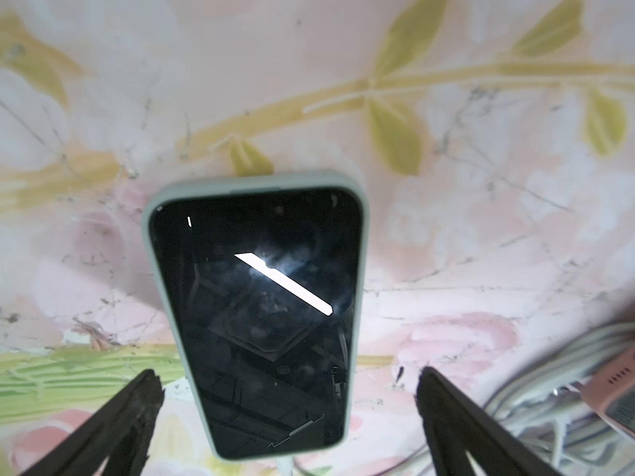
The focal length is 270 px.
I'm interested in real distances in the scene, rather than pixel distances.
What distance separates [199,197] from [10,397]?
0.14m

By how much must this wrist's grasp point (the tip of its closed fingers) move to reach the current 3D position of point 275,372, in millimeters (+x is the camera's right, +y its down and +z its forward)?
(-9, 8, 23)

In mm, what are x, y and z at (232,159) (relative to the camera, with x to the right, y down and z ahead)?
(-28, -24, 85)

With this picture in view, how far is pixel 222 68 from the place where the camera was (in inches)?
2.86

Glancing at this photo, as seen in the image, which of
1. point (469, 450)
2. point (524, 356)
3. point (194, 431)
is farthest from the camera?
point (524, 356)

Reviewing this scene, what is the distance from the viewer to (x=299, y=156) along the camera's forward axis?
0.293 feet

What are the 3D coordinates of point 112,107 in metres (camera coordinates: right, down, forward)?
(-0.059, -0.036, 0.070)

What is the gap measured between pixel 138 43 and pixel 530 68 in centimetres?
11.9

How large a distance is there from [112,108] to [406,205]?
0.337 feet

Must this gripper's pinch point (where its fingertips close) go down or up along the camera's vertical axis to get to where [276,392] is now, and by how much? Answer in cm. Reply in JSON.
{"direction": "down", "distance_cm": 2.0}

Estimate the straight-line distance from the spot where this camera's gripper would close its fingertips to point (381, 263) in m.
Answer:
0.06

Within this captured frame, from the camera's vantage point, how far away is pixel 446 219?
0.11 meters

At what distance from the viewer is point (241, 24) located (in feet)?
0.23

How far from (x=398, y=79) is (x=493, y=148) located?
45mm

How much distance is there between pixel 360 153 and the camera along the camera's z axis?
9.3 cm

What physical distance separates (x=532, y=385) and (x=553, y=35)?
0.550ft

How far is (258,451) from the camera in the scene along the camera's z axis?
14.6 cm

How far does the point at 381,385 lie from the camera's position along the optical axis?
0.16 meters

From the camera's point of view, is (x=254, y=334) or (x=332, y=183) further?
(x=254, y=334)

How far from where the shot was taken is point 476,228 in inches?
4.71

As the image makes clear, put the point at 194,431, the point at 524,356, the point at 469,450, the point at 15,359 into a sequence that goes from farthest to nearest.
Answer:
the point at 524,356
the point at 194,431
the point at 15,359
the point at 469,450

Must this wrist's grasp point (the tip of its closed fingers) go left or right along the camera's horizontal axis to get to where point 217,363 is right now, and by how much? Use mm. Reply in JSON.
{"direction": "left", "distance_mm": 32}

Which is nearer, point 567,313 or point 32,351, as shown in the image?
point 32,351

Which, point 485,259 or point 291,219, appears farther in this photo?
point 485,259

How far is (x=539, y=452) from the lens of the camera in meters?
0.22

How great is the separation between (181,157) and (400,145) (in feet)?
0.24

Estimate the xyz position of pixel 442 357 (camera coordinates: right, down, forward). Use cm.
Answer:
(6.8, 6.2, 15.8)
